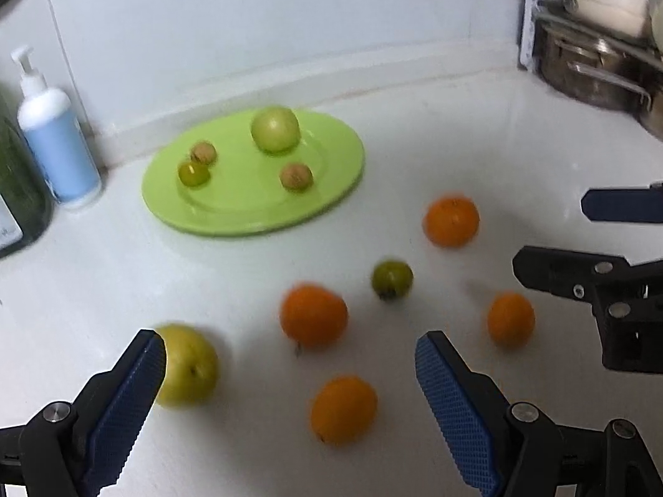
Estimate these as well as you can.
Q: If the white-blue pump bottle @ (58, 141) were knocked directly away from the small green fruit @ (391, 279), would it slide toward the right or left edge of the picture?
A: Left.
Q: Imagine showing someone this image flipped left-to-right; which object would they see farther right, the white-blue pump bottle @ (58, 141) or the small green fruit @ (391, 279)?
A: The white-blue pump bottle.
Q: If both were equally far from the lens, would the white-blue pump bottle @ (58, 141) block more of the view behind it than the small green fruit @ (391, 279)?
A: Yes.
